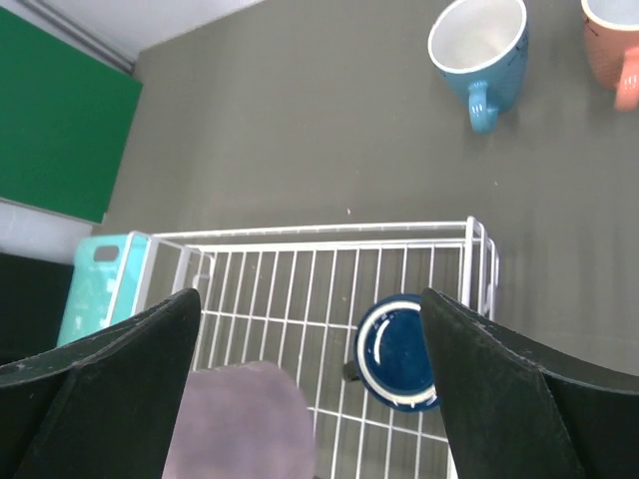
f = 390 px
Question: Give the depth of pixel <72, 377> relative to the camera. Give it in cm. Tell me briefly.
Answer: The camera is separated from pixel <72, 377> by 7.0 centimetres.

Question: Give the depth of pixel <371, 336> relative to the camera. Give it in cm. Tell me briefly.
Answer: The camera is separated from pixel <371, 336> by 29.1 centimetres.

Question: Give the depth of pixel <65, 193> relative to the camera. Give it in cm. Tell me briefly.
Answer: The camera is separated from pixel <65, 193> by 72.2 centimetres.

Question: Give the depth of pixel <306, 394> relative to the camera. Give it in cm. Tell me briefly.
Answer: The camera is separated from pixel <306, 394> by 45.0 centimetres.

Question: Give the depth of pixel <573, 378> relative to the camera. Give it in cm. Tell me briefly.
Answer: The camera is separated from pixel <573, 378> by 6.8 centimetres.

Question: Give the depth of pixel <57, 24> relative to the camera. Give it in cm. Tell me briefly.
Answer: The camera is separated from pixel <57, 24> by 77.6 centimetres.

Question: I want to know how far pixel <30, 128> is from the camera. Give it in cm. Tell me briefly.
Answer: Seen from the camera, pixel <30, 128> lies at a depth of 67.9 centimetres.

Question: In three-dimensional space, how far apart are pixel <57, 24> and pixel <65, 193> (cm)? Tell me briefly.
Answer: Between pixel <57, 24> and pixel <65, 193>, the distance is 35.4 centimetres.

